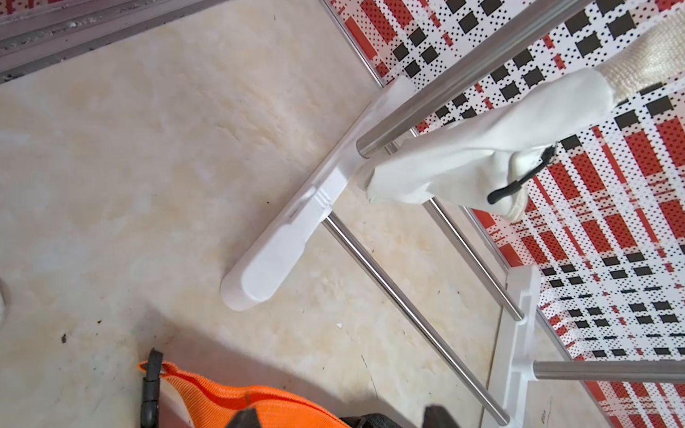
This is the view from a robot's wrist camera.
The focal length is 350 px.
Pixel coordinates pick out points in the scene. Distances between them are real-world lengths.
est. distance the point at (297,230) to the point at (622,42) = 44.6 centimetres.
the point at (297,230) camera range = 31.4 centimetres.
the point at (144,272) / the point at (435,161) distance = 23.5 centimetres.
